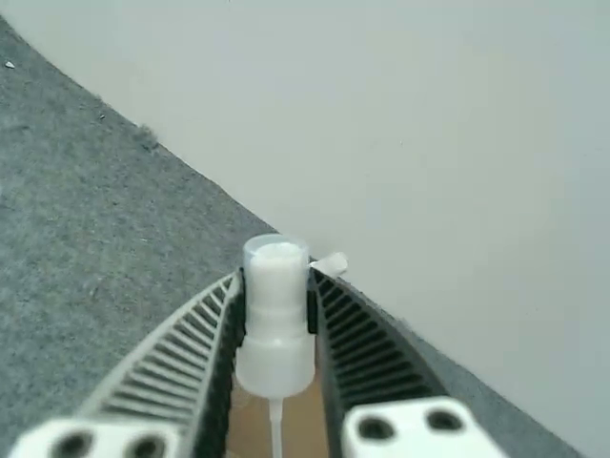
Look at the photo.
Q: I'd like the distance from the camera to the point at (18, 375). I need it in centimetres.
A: About 26.4 cm from the camera.
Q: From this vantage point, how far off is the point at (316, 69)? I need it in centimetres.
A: That's 41.1 cm.
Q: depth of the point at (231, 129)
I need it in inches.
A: Approximately 18.4 in.
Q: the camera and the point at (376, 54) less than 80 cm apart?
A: yes
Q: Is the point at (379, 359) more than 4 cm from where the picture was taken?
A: yes
